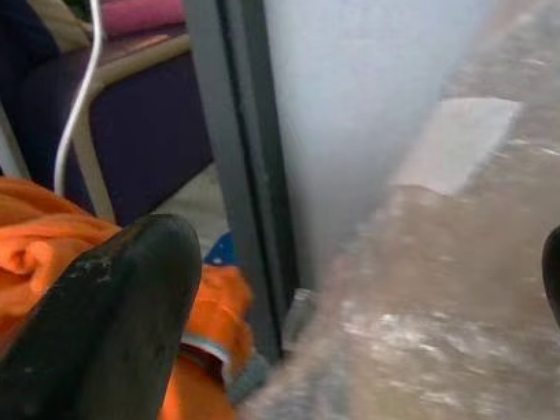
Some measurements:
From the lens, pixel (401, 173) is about 6.1 in away.
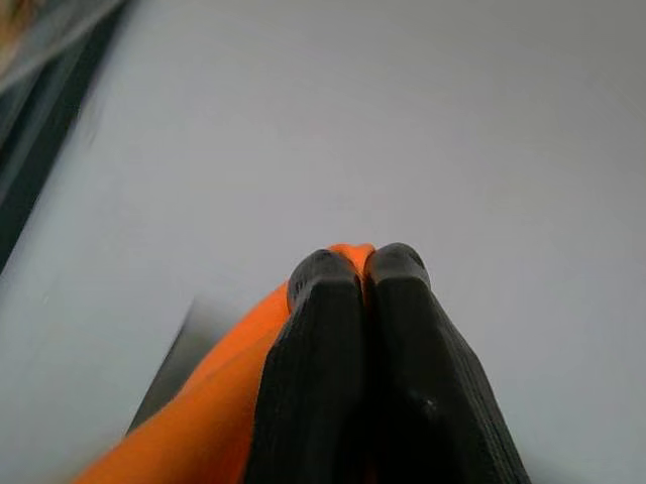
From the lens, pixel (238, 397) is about 2.9 in away.
